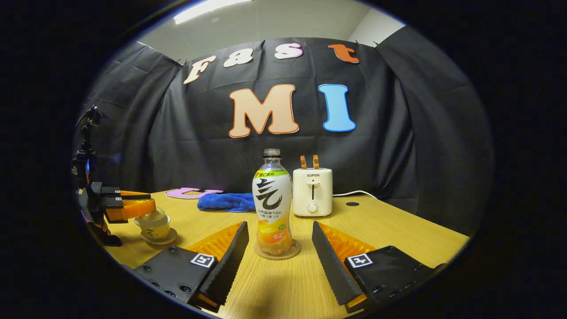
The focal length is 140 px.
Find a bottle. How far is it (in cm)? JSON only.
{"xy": [272, 203], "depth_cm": 19.9}
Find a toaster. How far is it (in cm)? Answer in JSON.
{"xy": [312, 192], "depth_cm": 42.0}
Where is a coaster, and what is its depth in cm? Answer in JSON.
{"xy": [276, 256], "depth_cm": 21.5}
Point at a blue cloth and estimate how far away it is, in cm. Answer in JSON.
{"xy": [226, 201], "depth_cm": 46.7}
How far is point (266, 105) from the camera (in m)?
0.730
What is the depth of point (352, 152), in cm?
64.1
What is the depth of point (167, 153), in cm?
87.4
